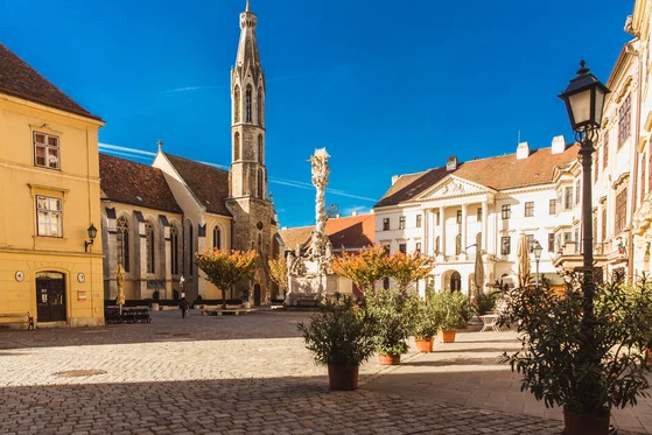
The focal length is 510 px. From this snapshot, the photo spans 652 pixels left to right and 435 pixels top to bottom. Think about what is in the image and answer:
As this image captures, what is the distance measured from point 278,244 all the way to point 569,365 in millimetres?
54303

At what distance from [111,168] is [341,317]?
140ft

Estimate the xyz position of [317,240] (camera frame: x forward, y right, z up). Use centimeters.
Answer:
(3481, -56, -159)

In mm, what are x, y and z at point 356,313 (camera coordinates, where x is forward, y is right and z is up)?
(8686, 515, -1627)

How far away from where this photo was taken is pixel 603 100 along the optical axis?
6.01m

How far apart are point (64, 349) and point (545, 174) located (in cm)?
4531

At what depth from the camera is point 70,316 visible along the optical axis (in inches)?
851

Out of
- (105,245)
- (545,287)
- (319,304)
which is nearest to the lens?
(545,287)

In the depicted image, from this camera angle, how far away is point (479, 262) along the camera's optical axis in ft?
79.9

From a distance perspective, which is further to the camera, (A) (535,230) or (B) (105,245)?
(A) (535,230)

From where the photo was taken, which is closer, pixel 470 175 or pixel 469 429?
pixel 469 429

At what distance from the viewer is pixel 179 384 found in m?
8.90

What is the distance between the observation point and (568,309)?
16.9 feet

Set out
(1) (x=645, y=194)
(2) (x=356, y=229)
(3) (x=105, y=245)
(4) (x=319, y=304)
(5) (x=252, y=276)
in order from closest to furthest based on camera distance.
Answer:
(4) (x=319, y=304) → (1) (x=645, y=194) → (3) (x=105, y=245) → (5) (x=252, y=276) → (2) (x=356, y=229)

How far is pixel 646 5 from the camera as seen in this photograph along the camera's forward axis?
652 inches

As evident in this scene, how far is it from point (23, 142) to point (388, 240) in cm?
4328

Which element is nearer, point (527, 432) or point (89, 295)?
point (527, 432)

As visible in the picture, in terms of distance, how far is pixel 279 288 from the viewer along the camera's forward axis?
183 feet

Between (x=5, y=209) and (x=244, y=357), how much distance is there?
1343 centimetres

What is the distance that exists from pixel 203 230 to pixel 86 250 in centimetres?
2555

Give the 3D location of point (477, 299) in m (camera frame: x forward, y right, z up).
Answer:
(22.25, 6.58, -3.55)

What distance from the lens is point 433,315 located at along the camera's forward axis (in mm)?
12588

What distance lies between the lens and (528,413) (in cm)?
661
